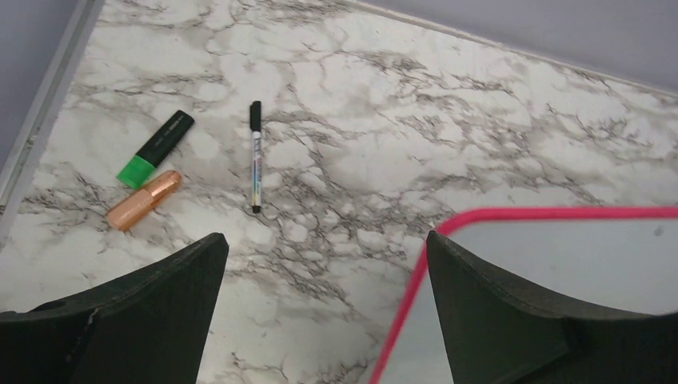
- farther-by the point at (585, 132) vs the point at (433, 369) (millimeters): 280
- farther-by the point at (257, 36) vs the point at (121, 213) (millimeters): 102
- farther-by the point at (185, 145) vs the point at (133, 334) (millimeters): 328
- 3D distance between the point at (257, 36) and the point at (177, 201) (millimeters): 246
- range to the point at (177, 201) (millimeters): 392
